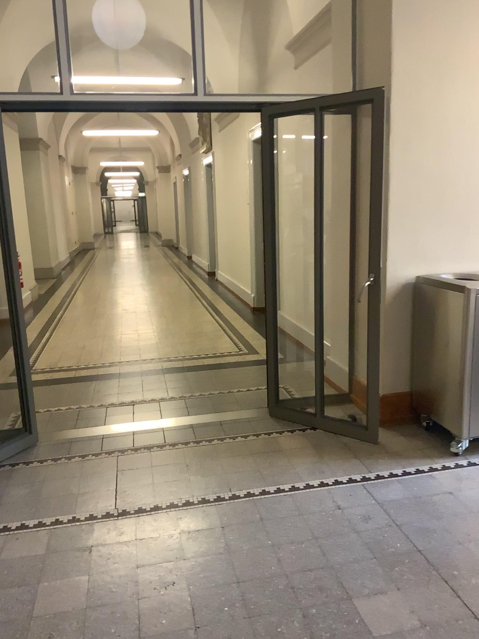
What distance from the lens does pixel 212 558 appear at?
7.83ft

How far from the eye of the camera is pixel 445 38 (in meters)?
3.33

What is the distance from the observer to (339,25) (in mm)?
3932

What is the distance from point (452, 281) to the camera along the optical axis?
3422 millimetres

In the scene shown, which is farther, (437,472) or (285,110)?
(285,110)

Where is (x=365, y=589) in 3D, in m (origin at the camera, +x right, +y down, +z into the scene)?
(0.49, 1.06, 2.16)

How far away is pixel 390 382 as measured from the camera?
149 inches

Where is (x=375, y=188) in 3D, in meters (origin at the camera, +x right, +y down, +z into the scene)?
(0.79, -0.76, 3.17)

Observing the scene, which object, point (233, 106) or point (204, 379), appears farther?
point (204, 379)

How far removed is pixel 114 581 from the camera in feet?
7.41

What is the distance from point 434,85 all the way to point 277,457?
8.14 feet

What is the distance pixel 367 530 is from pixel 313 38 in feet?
13.2

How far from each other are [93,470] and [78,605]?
1.11m

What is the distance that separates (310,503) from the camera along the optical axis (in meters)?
2.79

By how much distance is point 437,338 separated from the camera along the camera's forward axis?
3.31 m

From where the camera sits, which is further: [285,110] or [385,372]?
[385,372]

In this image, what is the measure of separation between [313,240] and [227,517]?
1.99 m

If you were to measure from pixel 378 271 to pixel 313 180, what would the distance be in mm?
970

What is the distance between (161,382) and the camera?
15.6 ft

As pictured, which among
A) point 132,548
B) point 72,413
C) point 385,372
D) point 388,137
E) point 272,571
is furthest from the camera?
point 72,413

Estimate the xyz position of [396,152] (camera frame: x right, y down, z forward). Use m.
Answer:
(0.98, -1.04, 3.41)

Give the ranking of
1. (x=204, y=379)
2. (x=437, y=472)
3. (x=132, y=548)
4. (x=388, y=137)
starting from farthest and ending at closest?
(x=204, y=379) > (x=388, y=137) > (x=437, y=472) > (x=132, y=548)

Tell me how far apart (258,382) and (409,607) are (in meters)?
2.71
